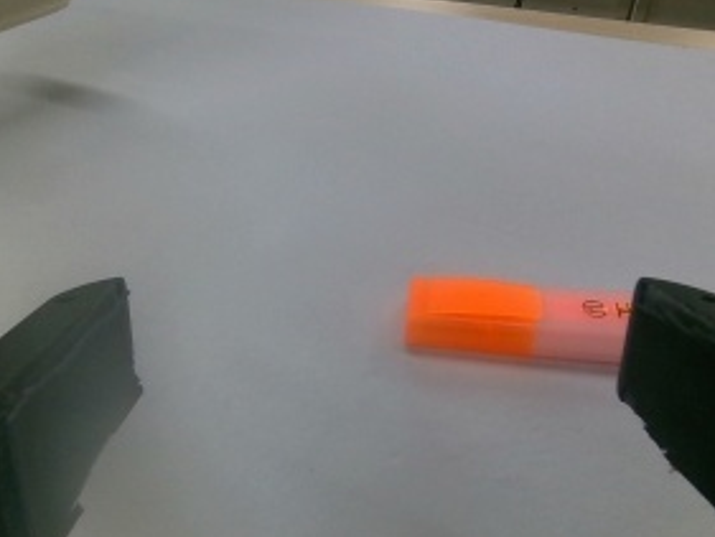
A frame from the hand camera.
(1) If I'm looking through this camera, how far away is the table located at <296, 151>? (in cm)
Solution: 27.8 cm
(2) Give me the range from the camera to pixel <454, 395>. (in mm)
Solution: 168 mm
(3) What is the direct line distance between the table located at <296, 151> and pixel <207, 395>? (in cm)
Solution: 14.8 cm
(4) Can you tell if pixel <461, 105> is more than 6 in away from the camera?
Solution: Yep
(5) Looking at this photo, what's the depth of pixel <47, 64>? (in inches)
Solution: 15.0 in
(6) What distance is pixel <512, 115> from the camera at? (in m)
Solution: 0.298 m
